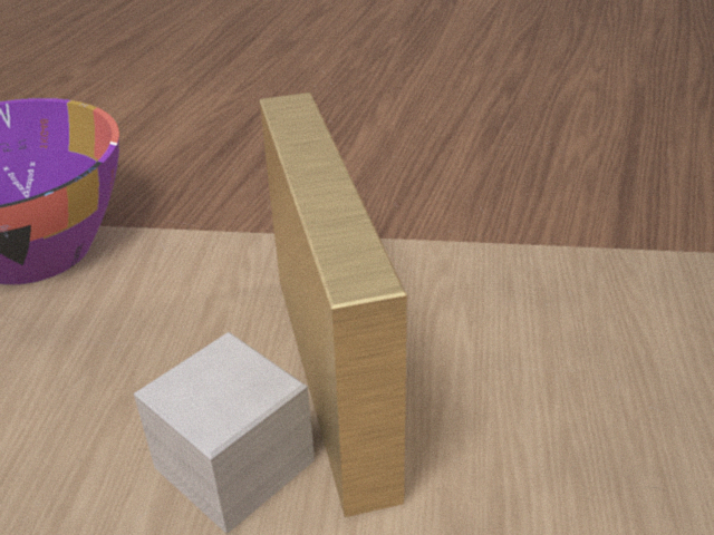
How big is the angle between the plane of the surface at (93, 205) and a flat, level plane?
68°
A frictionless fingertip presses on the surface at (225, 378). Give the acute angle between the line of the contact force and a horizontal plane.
90°
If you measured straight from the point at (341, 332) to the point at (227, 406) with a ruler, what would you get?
66 millimetres
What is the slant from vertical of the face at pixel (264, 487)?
0°
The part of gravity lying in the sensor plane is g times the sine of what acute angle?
53°
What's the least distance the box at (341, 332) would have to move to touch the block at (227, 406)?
6 millimetres
